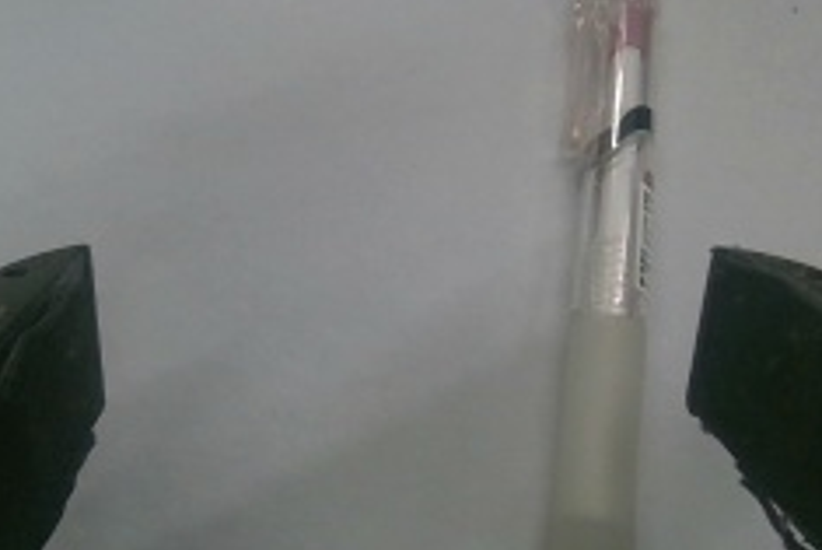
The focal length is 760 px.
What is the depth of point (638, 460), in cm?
11.4
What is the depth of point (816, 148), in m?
0.14
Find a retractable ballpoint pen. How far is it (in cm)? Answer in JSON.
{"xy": [613, 5], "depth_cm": 15.6}
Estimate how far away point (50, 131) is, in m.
0.14
